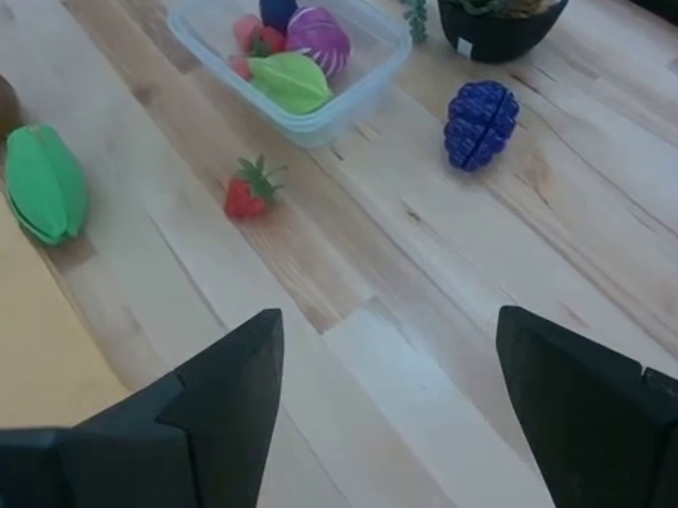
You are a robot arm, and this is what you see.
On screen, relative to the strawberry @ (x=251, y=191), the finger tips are lower.
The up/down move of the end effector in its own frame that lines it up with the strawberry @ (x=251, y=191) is 2.7 cm down.
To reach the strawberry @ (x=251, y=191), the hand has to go left.
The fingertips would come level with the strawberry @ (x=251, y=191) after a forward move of 22.0 cm.
